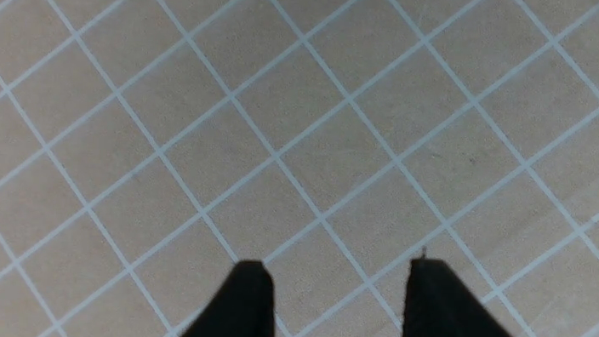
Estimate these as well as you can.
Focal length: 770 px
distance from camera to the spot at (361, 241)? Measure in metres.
0.383

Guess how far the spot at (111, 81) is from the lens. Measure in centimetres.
40.9

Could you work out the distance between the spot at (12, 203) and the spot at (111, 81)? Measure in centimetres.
8.4

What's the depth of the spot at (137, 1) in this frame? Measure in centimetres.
40.8

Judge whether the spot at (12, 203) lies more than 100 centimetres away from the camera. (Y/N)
N

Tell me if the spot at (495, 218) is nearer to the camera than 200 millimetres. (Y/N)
N

